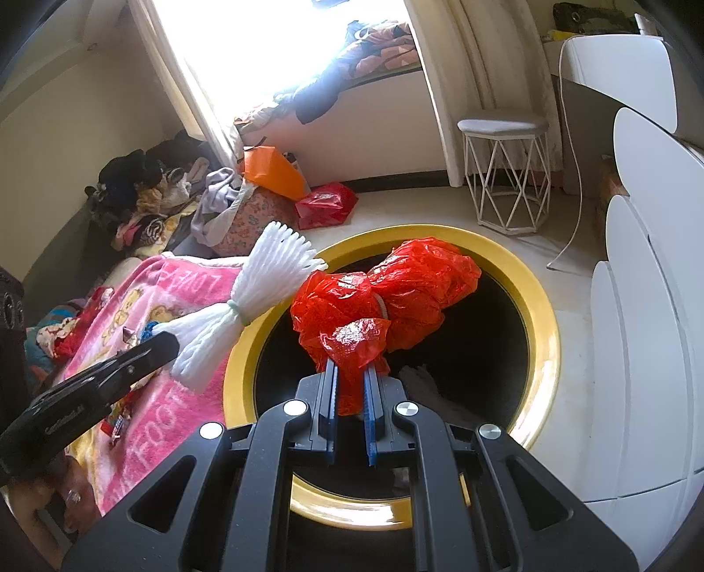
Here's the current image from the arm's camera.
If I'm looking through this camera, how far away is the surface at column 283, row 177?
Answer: 1.436 metres
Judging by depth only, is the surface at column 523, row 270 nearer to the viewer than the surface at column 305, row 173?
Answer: yes
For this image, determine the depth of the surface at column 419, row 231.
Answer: 0.262 metres
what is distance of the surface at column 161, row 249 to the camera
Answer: 1.424 metres
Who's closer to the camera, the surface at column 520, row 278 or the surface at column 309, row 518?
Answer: the surface at column 309, row 518
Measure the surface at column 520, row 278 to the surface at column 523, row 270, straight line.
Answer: 0.007 metres
